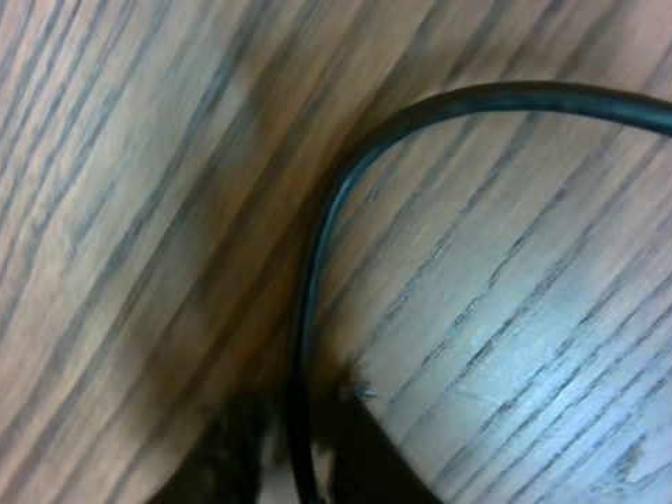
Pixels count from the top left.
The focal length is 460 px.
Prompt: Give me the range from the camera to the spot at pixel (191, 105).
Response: The spot at pixel (191, 105) sits about 78 millimeters away.

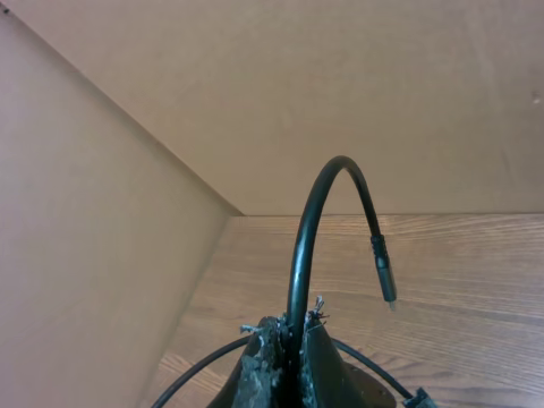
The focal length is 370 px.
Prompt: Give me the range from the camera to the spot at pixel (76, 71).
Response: The spot at pixel (76, 71) sits about 773 millimeters away.

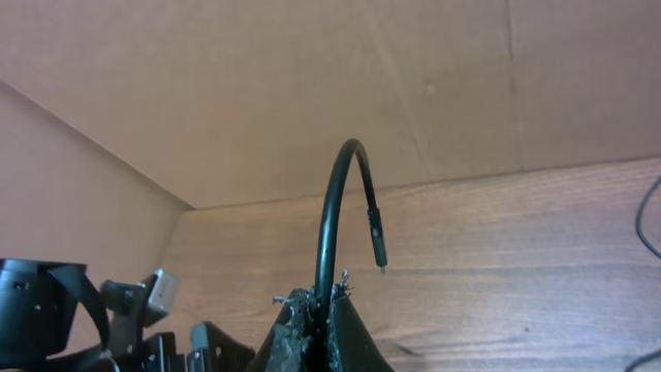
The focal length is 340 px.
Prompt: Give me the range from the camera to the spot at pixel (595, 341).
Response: The spot at pixel (595, 341) sits about 398 millimeters away.

